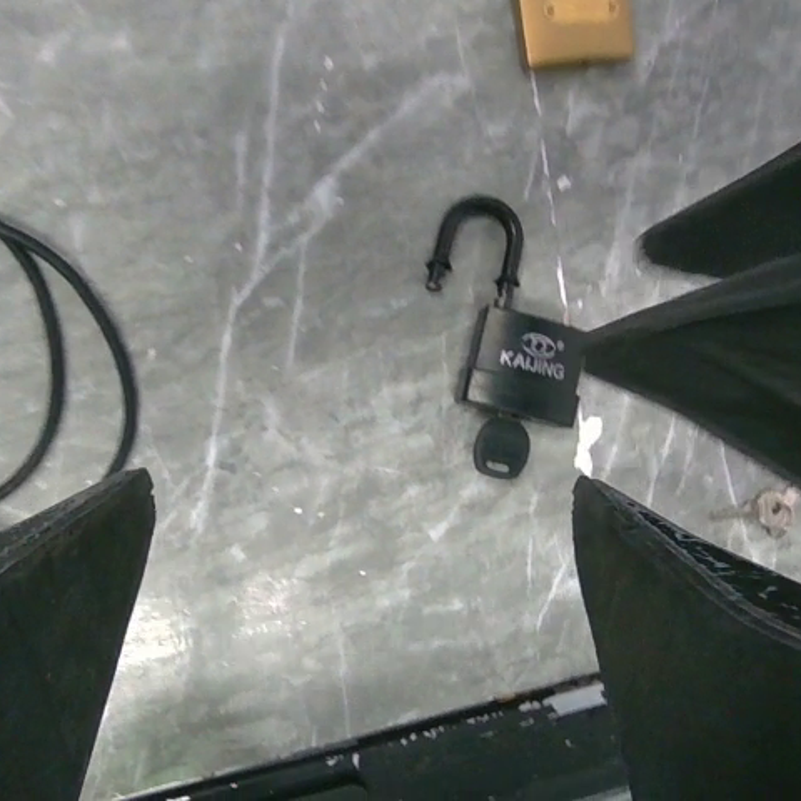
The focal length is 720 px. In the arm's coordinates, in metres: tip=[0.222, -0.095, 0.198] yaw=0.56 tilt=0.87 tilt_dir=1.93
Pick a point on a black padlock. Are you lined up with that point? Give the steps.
Black padlock: pixel (518, 384)
Spot straight below the gripper: (282, 423)
Gap right in the picture ≈ 0.106 m
Gap up in the picture ≈ 0.020 m
Picture right, in the arm's axes = (cos(yaw), sin(yaw)) = (cos(0.56), sin(0.56)) = (0.847, 0.531)
Picture up, in the arm's axes = (-sin(yaw), cos(yaw)) = (-0.531, 0.847)
Move = gap right × picture right + gap up × picture up = 0.106 × (0.847, 0.531) + 0.020 × (-0.531, 0.847) = (0.079, 0.073) m
New position = tip + move = (0.222, -0.095) + (0.079, 0.073) = (0.301, -0.022) m
Length of the move = √(0.079² + 0.073²) = 0.108 m
Lined up (within 0.02 m)? 0.108 ≥ 0.02, so no
